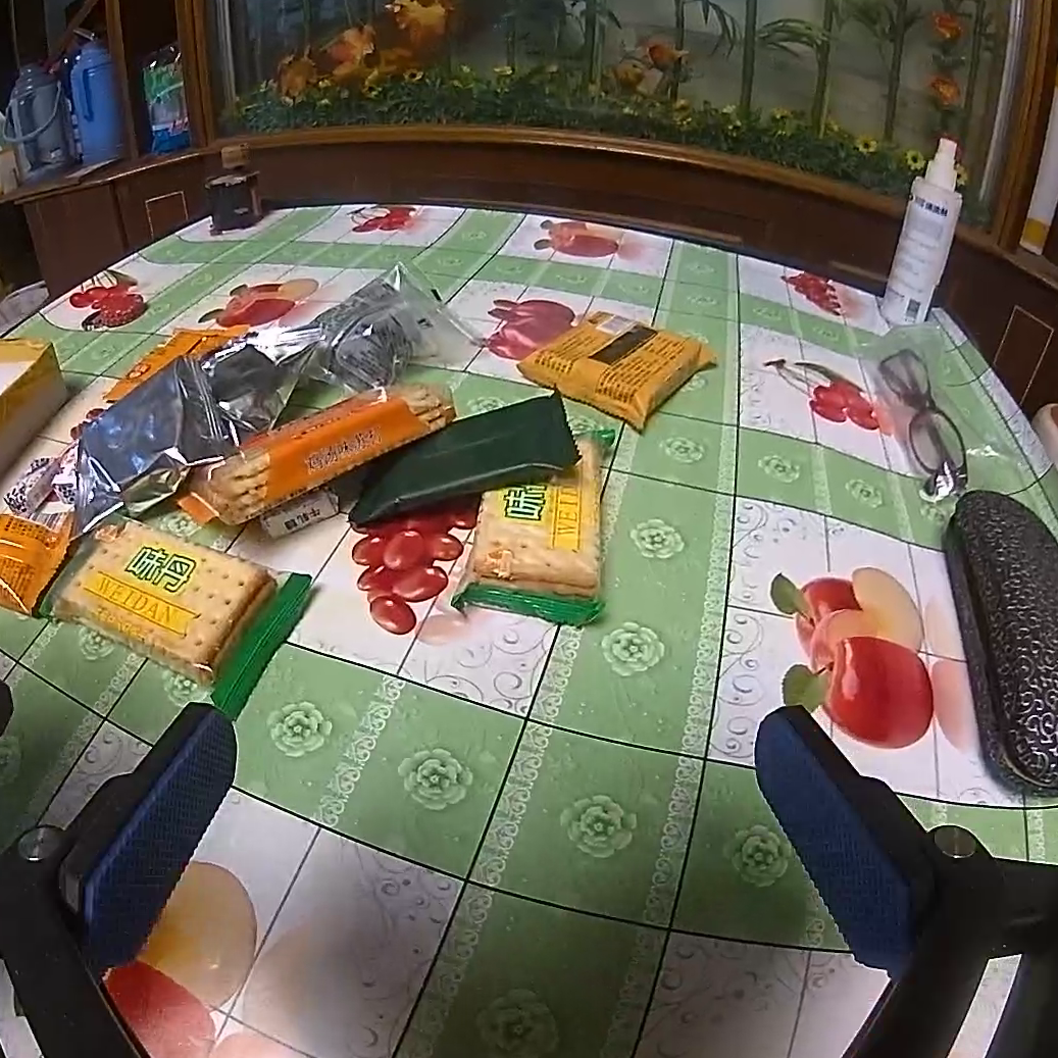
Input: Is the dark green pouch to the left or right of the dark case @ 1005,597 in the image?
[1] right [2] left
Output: [2] left
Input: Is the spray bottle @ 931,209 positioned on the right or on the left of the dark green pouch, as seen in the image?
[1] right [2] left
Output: [1] right
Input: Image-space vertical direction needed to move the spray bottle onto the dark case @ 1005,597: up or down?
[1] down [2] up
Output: [1] down
